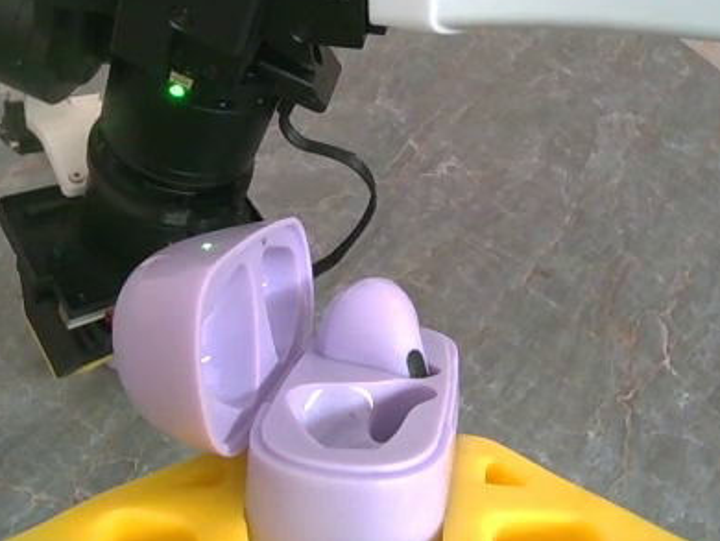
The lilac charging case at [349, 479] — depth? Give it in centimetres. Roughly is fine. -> 7 cm or so.
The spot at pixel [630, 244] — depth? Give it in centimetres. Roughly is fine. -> 51 cm or so.
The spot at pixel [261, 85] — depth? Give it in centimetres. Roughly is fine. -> 21 cm or so.
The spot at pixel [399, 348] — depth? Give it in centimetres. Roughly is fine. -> 9 cm or so.
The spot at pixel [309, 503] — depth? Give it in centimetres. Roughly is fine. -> 7 cm or so.
